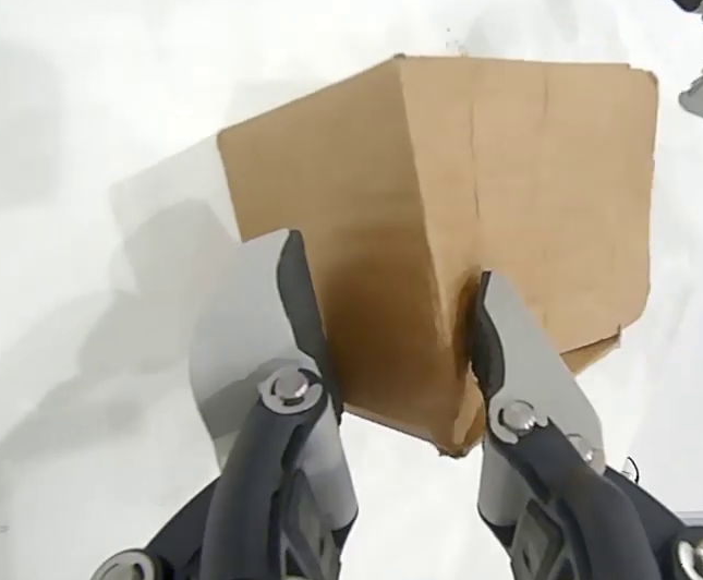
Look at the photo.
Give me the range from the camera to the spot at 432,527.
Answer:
0.219 meters
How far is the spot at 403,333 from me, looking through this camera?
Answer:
0.123 meters
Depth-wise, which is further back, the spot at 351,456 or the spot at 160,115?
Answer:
The spot at 351,456
